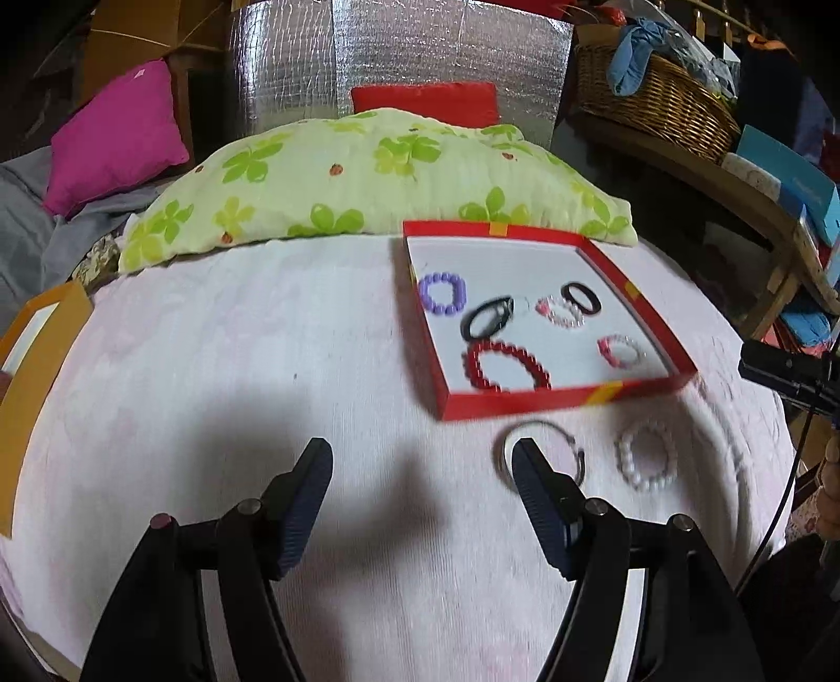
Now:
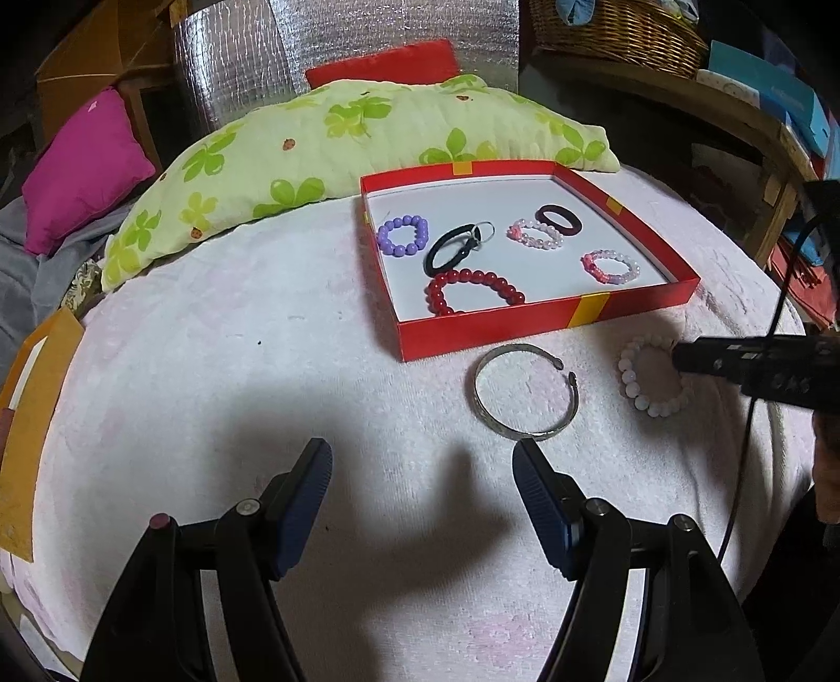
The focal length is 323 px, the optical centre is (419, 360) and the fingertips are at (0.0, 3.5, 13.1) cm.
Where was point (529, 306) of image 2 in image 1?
[554, 389]
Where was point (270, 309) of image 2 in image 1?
[305, 342]
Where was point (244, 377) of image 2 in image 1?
[277, 409]
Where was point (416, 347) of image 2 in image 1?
[452, 409]
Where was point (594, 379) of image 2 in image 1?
[598, 456]
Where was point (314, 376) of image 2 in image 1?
[352, 421]
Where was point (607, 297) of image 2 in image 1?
[619, 387]
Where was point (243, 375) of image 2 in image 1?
[275, 407]
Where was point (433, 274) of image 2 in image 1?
[470, 340]
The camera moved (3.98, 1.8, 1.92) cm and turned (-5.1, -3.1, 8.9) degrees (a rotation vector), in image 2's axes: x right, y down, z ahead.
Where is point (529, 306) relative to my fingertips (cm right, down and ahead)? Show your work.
In image 1: (554, 389)
Lens distortion: too large to triangulate
Depth by eye: about 17.7 cm
Right of the camera: about 6.3 cm
Down from the camera: about -3.1 cm
From the fingertips = (right, down, depth) - fingertips = (6.3, -3.1, 17.7) - (0.0, 3.5, 13.1) = (6.3, -6.6, 4.6) cm
If I closed now, would that point be between the fingertips? no
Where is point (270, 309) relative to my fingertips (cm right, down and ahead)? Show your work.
In image 1: (305, 342)
Lens distortion: too large to triangulate
Depth by eye: about 24.5 cm
Right of the camera: about -12.4 cm
Down from the camera: about -4.2 cm
From the fingertips = (right, down, depth) - fingertips = (-12.4, -4.2, 24.5) - (0.0, 3.5, 13.1) = (-12.4, -7.7, 11.4) cm
If I closed now, would that point be between the fingertips? no
